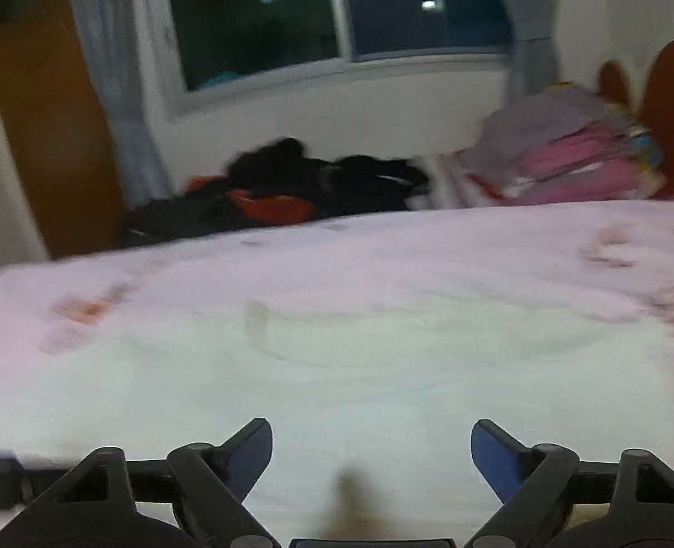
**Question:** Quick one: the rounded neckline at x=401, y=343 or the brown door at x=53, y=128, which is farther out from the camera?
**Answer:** The brown door, it's more distant.

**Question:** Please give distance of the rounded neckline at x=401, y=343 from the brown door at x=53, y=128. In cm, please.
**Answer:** Just about 243.3 centimeters.

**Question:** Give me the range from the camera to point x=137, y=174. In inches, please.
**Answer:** 71.0 inches, roughly.

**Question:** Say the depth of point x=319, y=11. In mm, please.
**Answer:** It's about 1603 millimeters away.

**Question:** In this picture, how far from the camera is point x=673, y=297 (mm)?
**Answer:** The depth is 269 millimeters.

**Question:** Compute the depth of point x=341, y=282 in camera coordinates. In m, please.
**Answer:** I'd say 0.368 meters.

